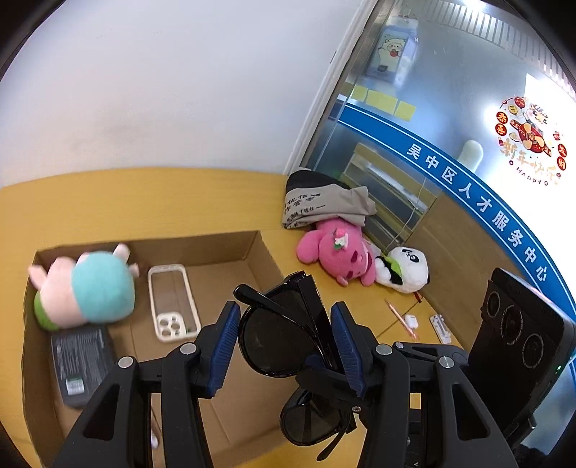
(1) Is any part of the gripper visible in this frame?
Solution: Yes, at the lower right.
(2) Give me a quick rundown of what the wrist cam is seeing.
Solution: A black gripper reaches in from the lower right over a yellow-orange surface. On the left is a brown box with a few items inside, and soft toys and a folded cloth lie further back. A tilted panel with a patterned blue strip runs down the right side.
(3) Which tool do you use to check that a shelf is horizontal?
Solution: A spirit level.
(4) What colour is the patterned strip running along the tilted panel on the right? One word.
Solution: Blue
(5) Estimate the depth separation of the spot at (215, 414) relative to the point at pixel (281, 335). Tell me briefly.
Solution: 11.4 cm, approximately.
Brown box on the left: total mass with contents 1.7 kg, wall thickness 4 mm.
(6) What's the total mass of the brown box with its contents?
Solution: The box and its contents weigh 1.7 kg in total.
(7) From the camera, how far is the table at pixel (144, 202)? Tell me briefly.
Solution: 51.4 cm, roughly.
